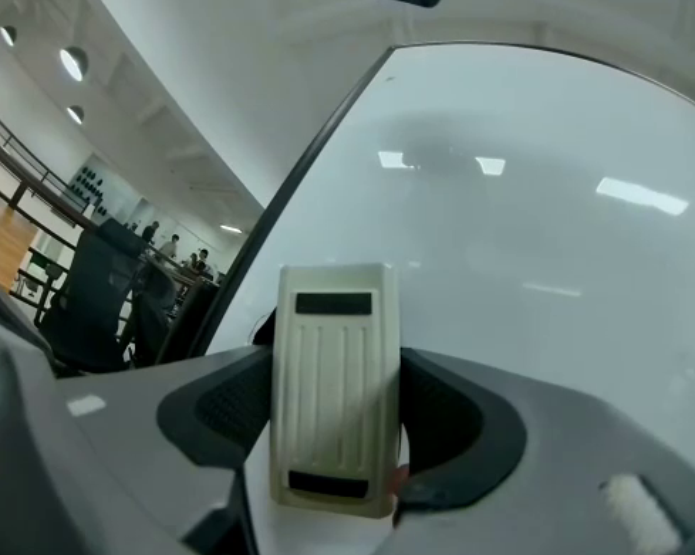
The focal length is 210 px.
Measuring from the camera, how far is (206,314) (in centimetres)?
17.5

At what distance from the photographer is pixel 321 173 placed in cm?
21.5

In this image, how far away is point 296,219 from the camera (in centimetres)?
20.0

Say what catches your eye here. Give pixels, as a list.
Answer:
- cream ribbed plastic eraser (336,374)

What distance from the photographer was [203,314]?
175mm

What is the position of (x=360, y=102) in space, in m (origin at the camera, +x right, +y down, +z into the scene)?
(0.022, -0.256, 0.255)

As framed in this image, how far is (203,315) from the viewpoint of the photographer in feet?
0.573

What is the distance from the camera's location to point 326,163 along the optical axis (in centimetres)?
21.9

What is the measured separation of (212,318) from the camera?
0.176 m

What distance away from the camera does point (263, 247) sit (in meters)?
0.197
